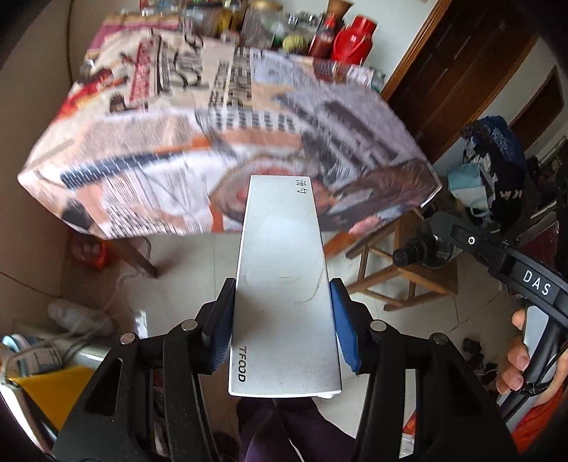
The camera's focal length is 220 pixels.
Comparing how far the spot at x=432, y=157 and the spot at x=366, y=111 are from the camera, the farther is the spot at x=432, y=157.
In the comparison between the spot at x=297, y=82 and the spot at x=332, y=253, the closer to the camera is the spot at x=297, y=82.
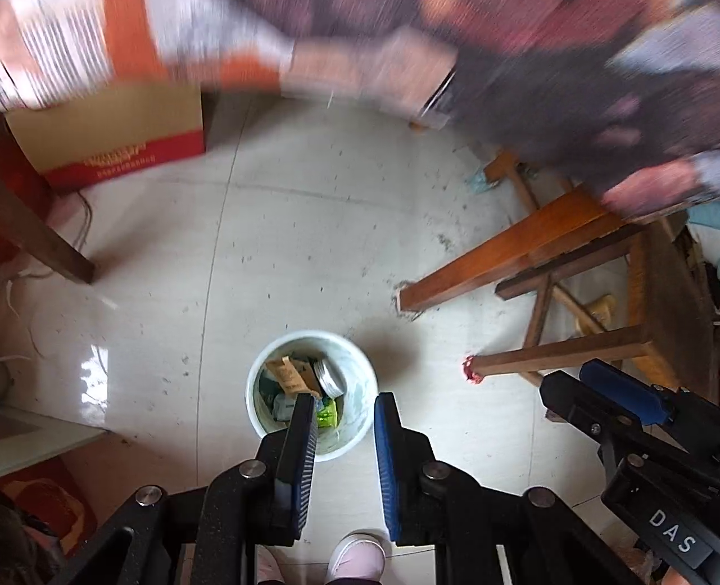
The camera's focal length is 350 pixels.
Comparing how far the spot at x=374, y=284 and the spot at x=363, y=370 are from the camera, the farther is the spot at x=374, y=284.
In the comparison between the spot at x=623, y=298 and the spot at x=137, y=343, the closer to the camera is the spot at x=137, y=343.
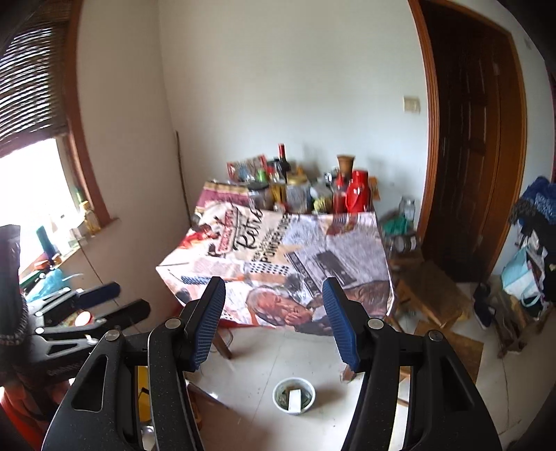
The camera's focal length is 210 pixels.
Comparing how far the spot at x=317, y=349 and the spot at x=398, y=119 are from the camera, the farther is the spot at x=317, y=349.
